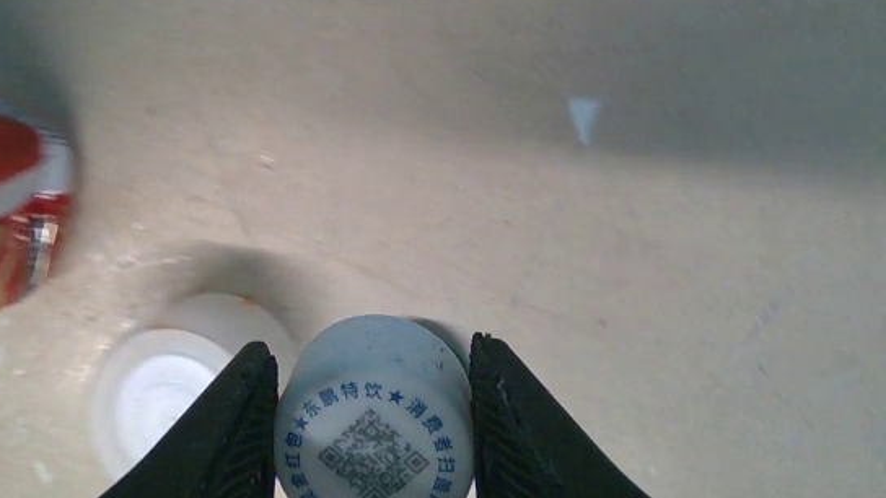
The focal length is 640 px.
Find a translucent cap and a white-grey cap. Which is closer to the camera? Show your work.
Translucent cap: pixel (162, 407), depth: about 18.1 cm
White-grey cap: pixel (373, 440), depth: about 8.6 cm
Compare the depths: 8.6 < 18.1
Closer to the camera: white-grey cap
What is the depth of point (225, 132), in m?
0.21
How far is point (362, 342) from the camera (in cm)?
9.1
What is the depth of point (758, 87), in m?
0.18
